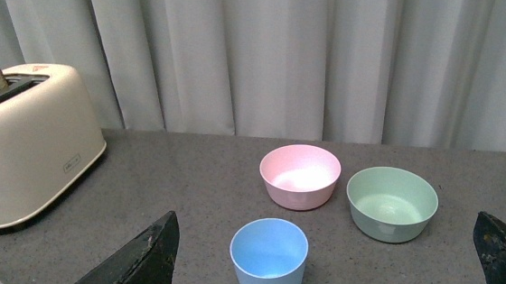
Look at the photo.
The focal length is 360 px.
the cup is the destination; in depth from the camera, the pink bowl at (300, 174) goes closer
The toaster sits, compared with the green bowl at (392, 201), to the left in the photo.
Measured along the camera's axes, the move that sends the cup at (267, 249) to where the toaster at (51, 133) is comes to 32 cm left, 13 cm up and 11 cm forward.
Horizontal move in the image needed to bring the green bowl at (392, 201) to the pink bowl at (300, 174): left.
